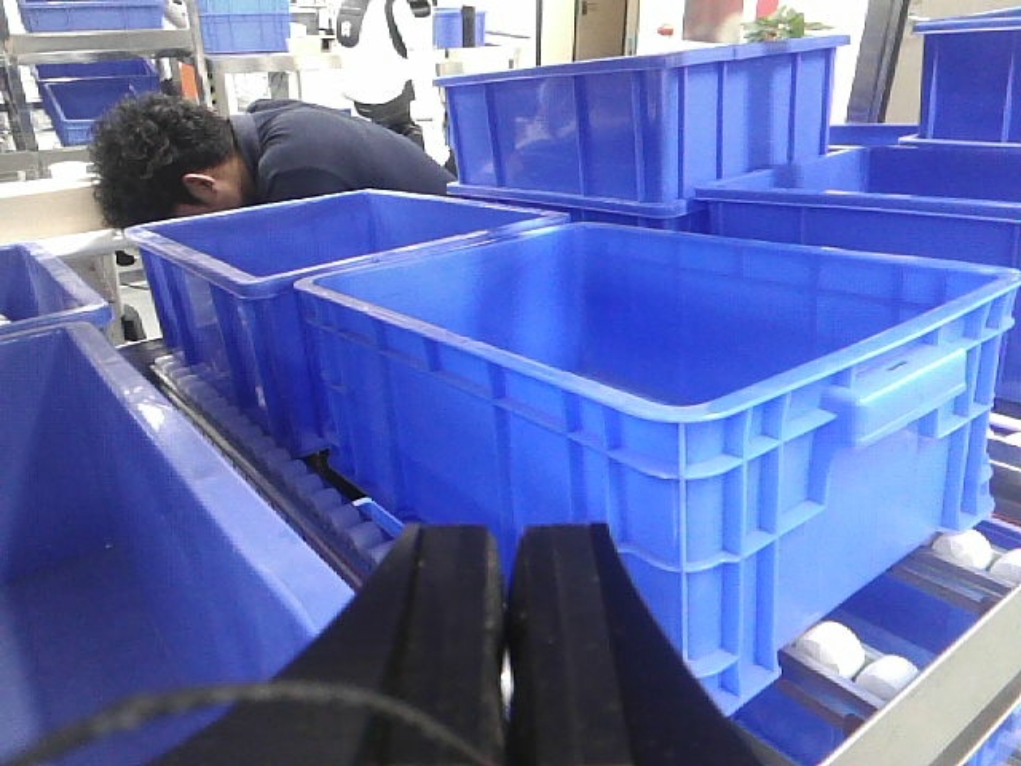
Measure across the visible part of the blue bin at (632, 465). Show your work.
Actual size ~ 47.8 cm
Edges: (328, 433), (990, 503)
Apparent size = sqrt((990 - 328)**2 + (503 - 433)**2) = 666 px
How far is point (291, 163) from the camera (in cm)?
139.4
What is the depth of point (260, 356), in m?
0.693
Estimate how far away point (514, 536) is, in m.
0.502
